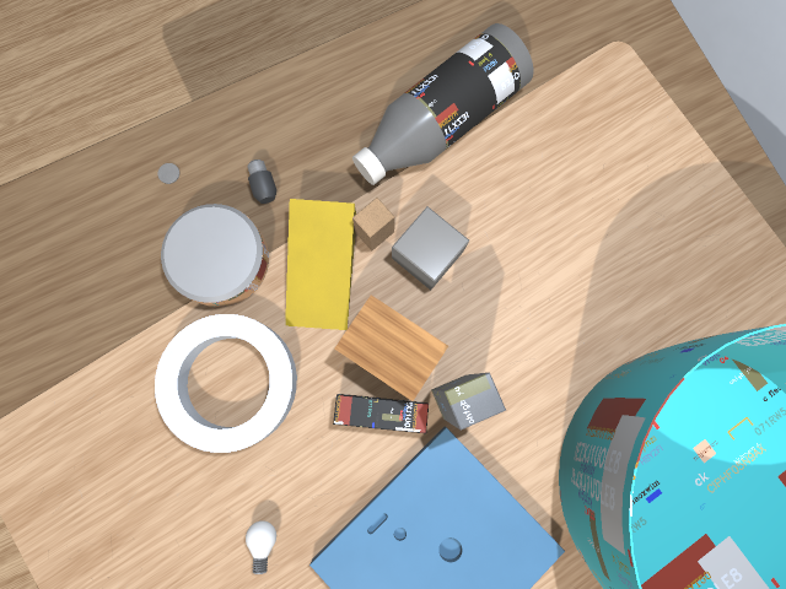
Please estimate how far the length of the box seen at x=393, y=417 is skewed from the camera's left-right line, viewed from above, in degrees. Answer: 6°
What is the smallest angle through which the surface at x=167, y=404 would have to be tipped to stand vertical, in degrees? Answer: 90°
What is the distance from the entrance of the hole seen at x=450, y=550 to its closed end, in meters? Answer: 0.009 meters
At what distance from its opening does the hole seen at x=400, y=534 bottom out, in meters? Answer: 0.006 meters
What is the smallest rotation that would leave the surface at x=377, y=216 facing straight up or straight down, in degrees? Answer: 0°
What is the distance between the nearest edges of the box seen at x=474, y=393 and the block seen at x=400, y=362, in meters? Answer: 0.011 meters
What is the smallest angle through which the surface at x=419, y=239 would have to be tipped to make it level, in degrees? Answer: 0°
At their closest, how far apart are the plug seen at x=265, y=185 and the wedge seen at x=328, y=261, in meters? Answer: 0.021 meters
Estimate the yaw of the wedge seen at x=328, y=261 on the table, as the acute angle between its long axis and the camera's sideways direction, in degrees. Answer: 86°
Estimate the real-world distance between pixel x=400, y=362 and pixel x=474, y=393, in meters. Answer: 0.079 meters
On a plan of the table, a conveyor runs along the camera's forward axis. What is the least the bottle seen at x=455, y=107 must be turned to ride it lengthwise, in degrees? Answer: 47°
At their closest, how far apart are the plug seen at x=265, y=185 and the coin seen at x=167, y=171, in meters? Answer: 0.065 meters
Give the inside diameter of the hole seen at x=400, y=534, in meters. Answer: 0.010 meters
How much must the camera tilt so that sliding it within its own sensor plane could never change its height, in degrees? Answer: 9°
